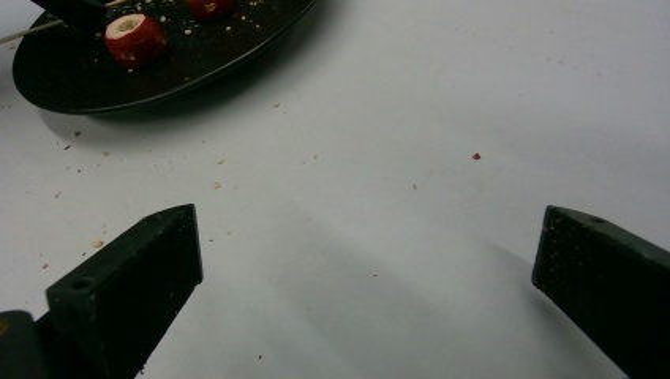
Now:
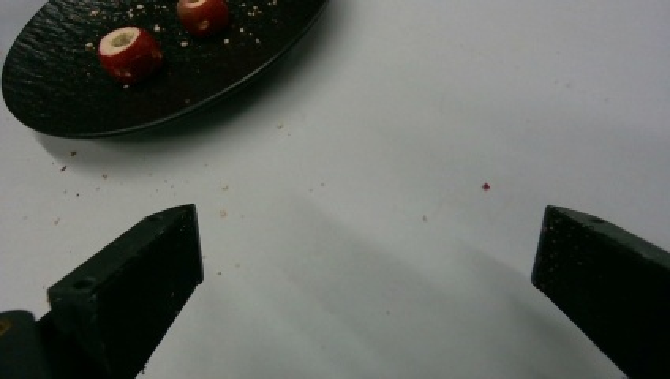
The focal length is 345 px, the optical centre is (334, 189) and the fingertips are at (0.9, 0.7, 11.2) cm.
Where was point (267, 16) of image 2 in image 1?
[268, 5]
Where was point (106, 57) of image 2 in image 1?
[112, 40]
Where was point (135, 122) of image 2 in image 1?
[135, 98]
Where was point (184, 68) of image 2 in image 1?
[186, 53]
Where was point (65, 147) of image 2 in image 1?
[70, 127]
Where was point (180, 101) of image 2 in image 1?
[180, 80]
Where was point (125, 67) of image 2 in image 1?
[130, 50]
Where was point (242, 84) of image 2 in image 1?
[240, 61]
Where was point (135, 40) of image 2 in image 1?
[139, 24]
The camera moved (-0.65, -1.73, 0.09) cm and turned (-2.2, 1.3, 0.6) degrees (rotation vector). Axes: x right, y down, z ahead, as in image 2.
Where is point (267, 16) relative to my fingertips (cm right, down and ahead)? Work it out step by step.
In image 1: (268, 5)
Lens distortion: small
Without the rotation = (268, 5) rotated by (2.2, -1.3, -0.6) degrees = (256, -13)
Parallax in y = -13 - 16 = -29 px
Pixels from centre = -13 - 189 = -202 px
Depth = (focal length * move down - pixels from centre * move ahead) / parallax = (345 * (-1.73) - (-202) * 0.09) / (-29) = (-596.85 - (-18.18)) / (-29) = -578.67 / (-29) = 20.0 cm
Right of the camera = (x - centre x) * depth / focal length = (267 - 334) * 20.0 / 345 = -3.9 cm
Down from the camera = (y - centre y) * depth / focal length = (16 - 189) * 20.0 / 345 = -10.0 cm
Offset = (right, down, depth) - fingertips = (-3.9, -10.0, 20.0) - (0.9, 0.7, 11.2) = (-4.8, -10.7, 8.8) cm
Between the fingers? no
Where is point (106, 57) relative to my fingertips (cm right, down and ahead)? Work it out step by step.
In image 1: (112, 40)
Lens distortion: small
Without the rotation = (112, 40) rotated by (2.2, -1.3, -0.6) degrees = (95, 24)
Parallax in y = 24 - 57 = -33 px
Pixels from centre = 24 - 189 = -165 px
Depth = (focal length * move down - pixels from centre * move ahead) / parallax = (345 * (-1.73) - (-165) * 0.09) / (-33) = (-596.85 - (-14.85)) / (-33) = -582 / (-33) = 17.6 cm
Right of the camera ≈ -11.8 cm
Down from the camera ≈ -6.8 cm
Offset = (right, down, depth) - fingertips = (-11.8, -6.8, 17.6) - (0.9, 0.7, 11.2) = (-12.7, -7.5, 6.4) cm
Between the fingers? no
